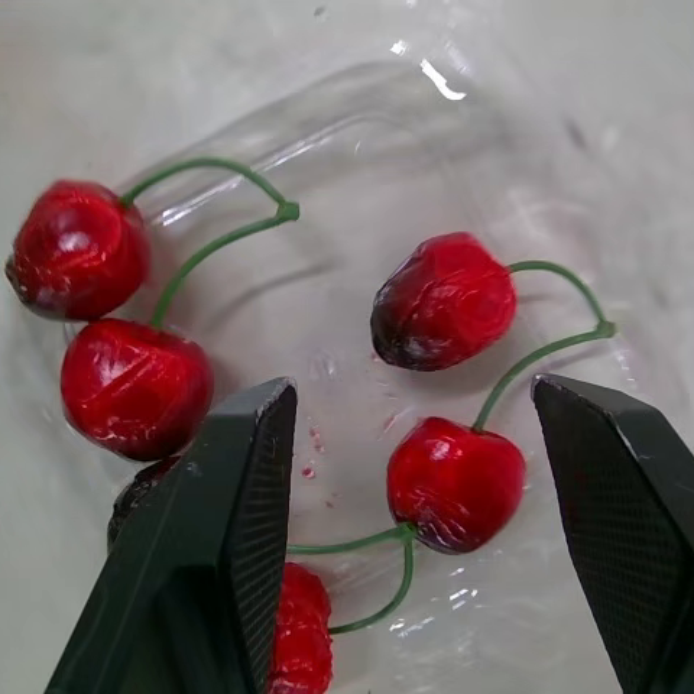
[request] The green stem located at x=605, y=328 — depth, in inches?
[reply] It's roughly 5.3 in from the lens.
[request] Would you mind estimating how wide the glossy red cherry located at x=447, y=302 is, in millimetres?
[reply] I'd estimate 31 mm.
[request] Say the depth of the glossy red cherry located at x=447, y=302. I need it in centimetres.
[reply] That's 11.3 cm.
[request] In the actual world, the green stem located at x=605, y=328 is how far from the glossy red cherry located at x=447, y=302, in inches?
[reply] About 1.8 in, straight-line.
